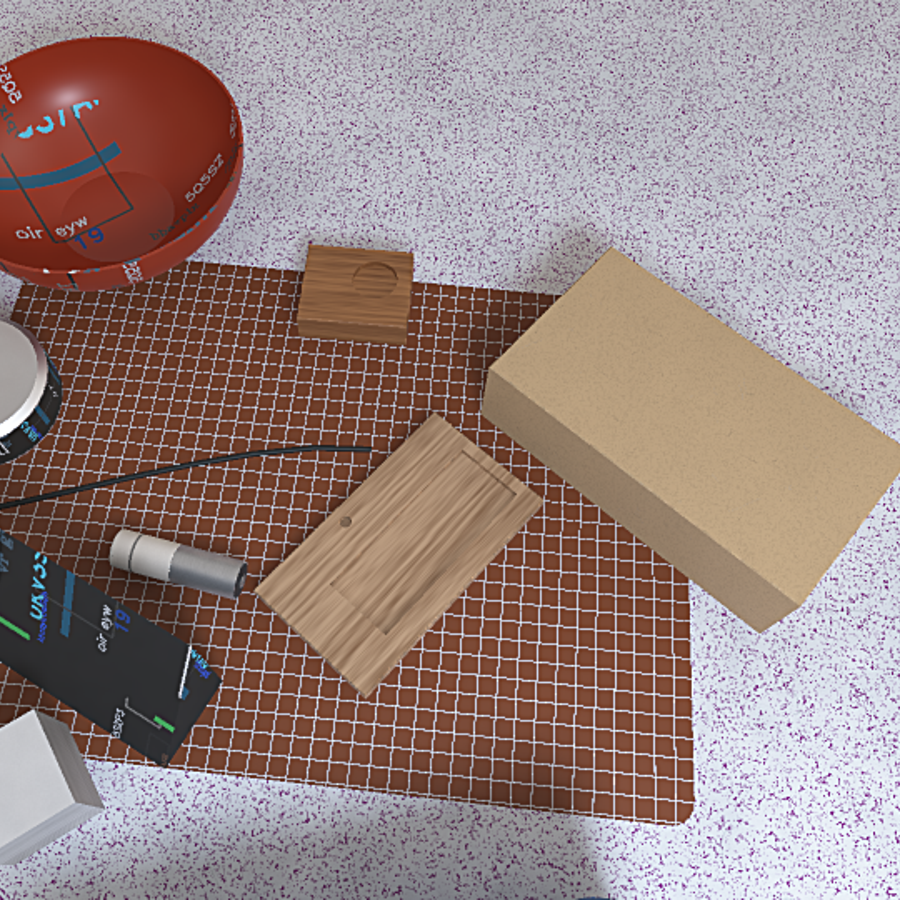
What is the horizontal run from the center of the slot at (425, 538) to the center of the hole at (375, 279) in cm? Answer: 16.4
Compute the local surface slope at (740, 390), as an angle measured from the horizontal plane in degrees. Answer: 0
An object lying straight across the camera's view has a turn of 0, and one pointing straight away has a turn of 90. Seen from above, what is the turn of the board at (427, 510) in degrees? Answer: 49
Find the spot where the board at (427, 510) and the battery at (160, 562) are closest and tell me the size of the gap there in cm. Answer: 0.6
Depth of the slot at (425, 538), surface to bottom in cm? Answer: 0.4
